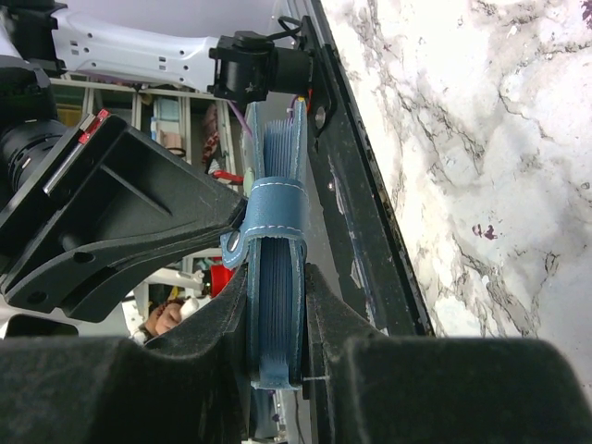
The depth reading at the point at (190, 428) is 6.1 cm.
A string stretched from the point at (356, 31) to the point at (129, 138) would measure 34.3 cm.
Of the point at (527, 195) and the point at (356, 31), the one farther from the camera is the point at (356, 31).
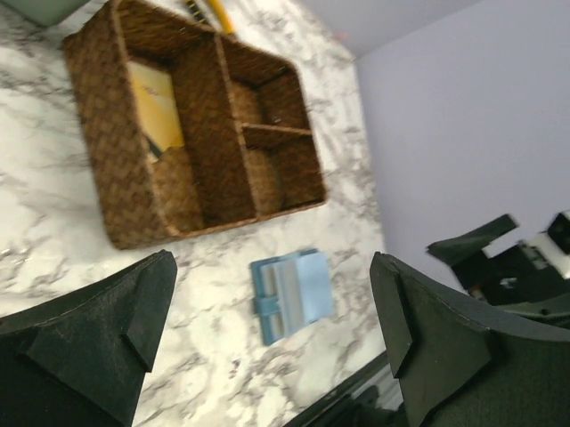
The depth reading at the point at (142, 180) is 25.3 cm.
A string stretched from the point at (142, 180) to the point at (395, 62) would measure 80.3 cm.
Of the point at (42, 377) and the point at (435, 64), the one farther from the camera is the point at (435, 64).
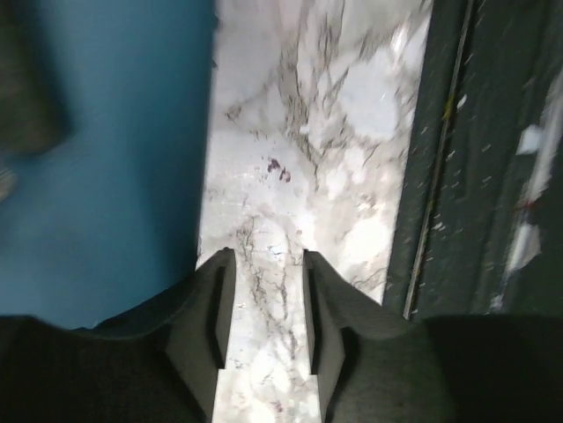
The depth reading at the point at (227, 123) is 24.3 cm.
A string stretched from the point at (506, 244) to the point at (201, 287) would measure 24.1 cm.
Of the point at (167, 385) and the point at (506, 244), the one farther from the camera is the point at (506, 244).
